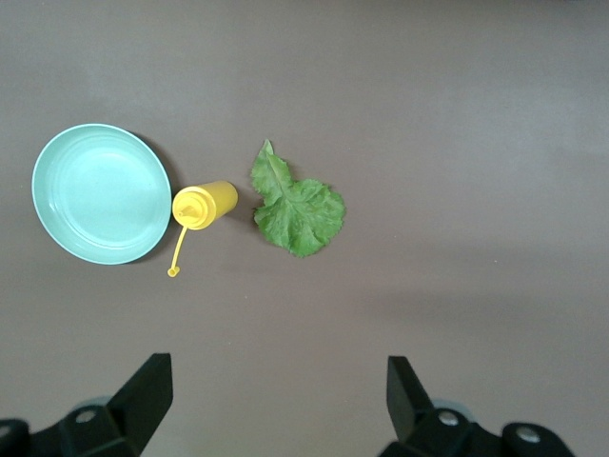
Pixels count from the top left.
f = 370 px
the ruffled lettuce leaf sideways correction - 2 millimetres to the right
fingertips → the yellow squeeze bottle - 263 millimetres
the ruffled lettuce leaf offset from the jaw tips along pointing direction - 373 millimetres
